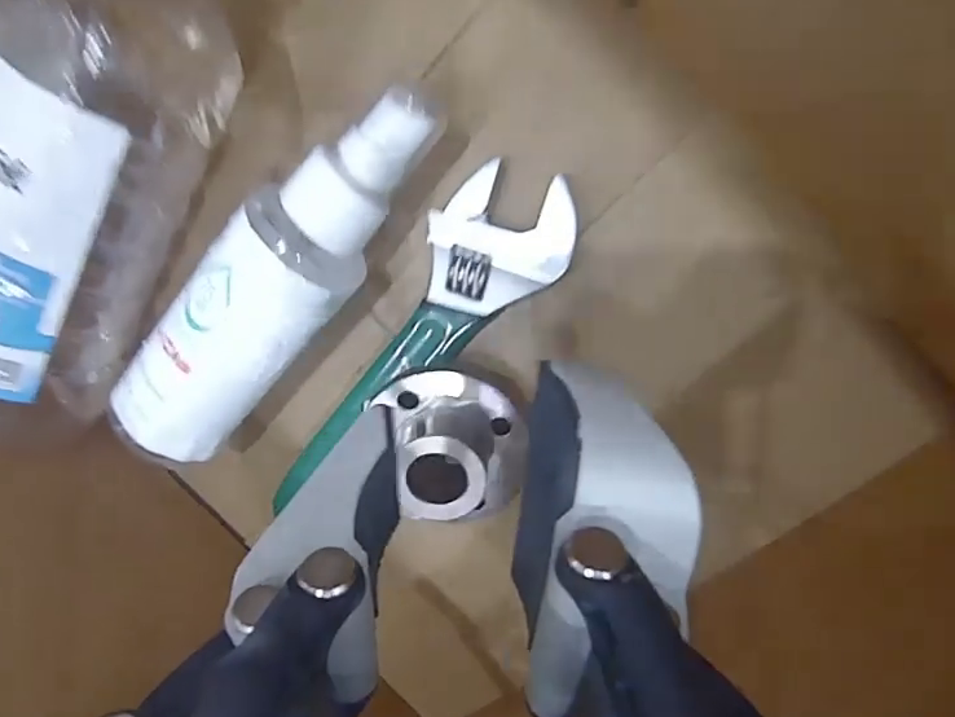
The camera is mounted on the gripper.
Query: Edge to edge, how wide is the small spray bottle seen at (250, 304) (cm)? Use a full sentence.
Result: The width of the small spray bottle seen at (250, 304) is 3.6cm.
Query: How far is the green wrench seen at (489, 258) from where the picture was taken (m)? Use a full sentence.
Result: The distance between the lens and the green wrench seen at (489, 258) is 0.177m.
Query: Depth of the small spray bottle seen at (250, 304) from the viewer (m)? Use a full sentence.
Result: Relative to the camera, the small spray bottle seen at (250, 304) sits at a depth of 0.171m.
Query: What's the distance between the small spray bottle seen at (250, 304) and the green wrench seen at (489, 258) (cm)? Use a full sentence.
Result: The distance of the small spray bottle seen at (250, 304) from the green wrench seen at (489, 258) is about 6.8cm.
